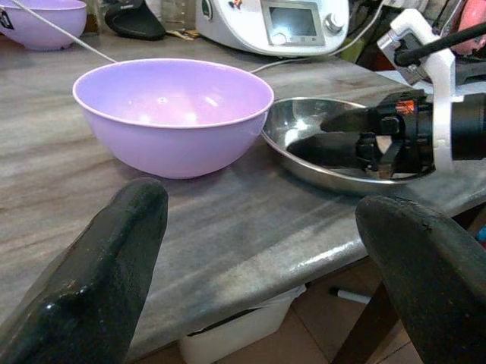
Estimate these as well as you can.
Q: camera to the bowl distance pls
(A) 63.1 cm
(B) 29.0 cm
(C) 13.3 cm
(D) 6.1 cm
A: (B) 29.0 cm
Q: Would you mind estimating how wide the bowl is?
(A) 5.4 cm
(B) 11.8 cm
A: (B) 11.8 cm
Q: What's the distance to the plate from the camera position?
(A) 32.3 cm
(B) 15.8 cm
(C) 11.0 cm
(D) 22.6 cm
A: (A) 32.3 cm
